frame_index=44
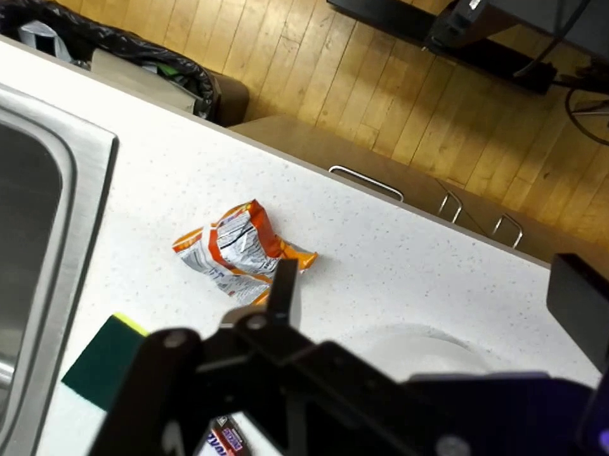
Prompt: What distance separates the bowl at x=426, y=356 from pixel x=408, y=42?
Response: 0.919 metres

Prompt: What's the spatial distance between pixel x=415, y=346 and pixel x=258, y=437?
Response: 0.224 metres

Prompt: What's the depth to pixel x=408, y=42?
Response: 1.173 metres

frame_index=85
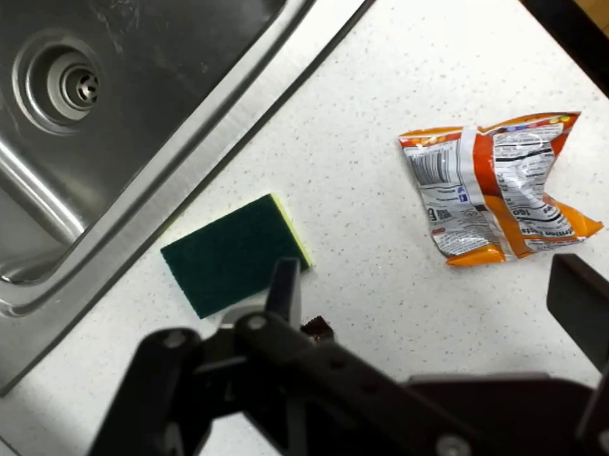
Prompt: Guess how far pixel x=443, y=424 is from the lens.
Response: 0.074 metres

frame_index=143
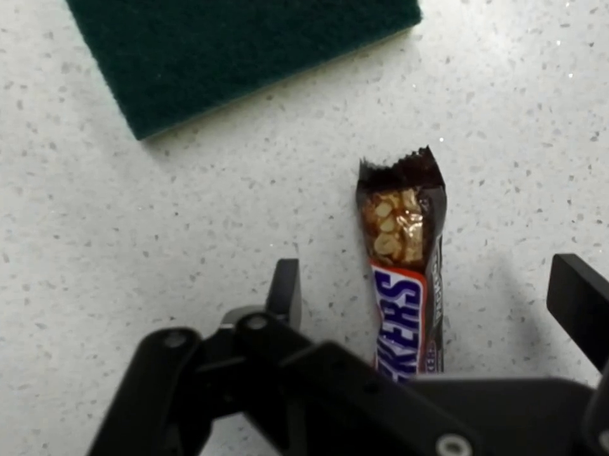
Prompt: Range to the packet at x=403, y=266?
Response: 0.172 metres

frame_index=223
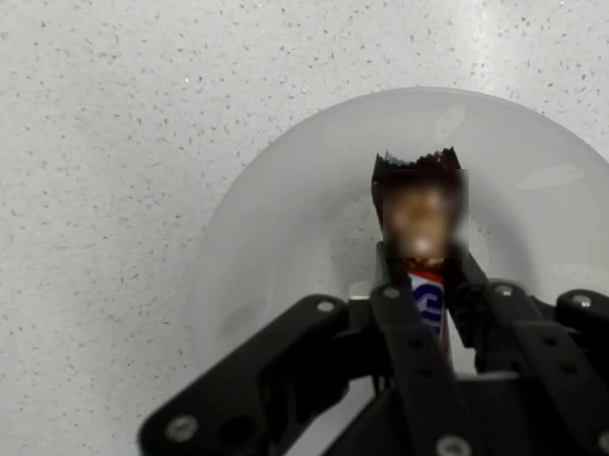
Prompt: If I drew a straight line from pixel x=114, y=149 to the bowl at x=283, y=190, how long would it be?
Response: 0.114 metres

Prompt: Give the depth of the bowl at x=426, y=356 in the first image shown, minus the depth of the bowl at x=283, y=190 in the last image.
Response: 0.262 metres

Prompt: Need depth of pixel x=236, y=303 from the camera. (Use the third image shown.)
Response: 0.200 metres

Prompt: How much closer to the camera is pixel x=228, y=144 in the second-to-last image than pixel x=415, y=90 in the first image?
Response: 1.034 metres

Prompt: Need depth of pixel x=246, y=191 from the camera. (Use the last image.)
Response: 0.239 metres

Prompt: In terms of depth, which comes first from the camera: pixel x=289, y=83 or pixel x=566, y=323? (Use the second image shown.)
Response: pixel x=566, y=323

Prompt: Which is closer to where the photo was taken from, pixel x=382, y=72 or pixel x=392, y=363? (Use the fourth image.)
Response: pixel x=392, y=363

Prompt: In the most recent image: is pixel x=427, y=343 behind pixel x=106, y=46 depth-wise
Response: no

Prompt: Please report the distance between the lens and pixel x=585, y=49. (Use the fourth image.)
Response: 0.245 metres

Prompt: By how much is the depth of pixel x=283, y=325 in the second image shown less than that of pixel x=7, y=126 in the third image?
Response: 0.076 metres

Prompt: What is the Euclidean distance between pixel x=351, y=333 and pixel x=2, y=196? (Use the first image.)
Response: 0.416 metres

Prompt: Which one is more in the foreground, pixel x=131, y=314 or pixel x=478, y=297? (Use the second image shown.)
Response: pixel x=478, y=297

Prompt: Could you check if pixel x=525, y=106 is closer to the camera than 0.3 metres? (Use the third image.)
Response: yes

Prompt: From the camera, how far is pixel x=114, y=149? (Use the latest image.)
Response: 0.286 metres

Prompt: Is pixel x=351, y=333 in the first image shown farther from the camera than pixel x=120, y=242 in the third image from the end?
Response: yes

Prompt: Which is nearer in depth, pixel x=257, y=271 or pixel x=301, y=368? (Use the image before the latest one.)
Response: pixel x=301, y=368

